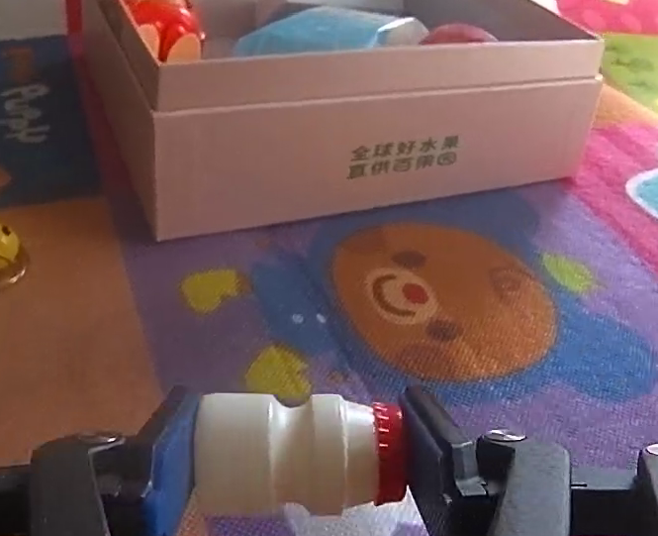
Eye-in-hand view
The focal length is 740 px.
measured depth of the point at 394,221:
289 millimetres
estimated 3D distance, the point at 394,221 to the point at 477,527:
200 millimetres
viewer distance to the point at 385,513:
183 millimetres
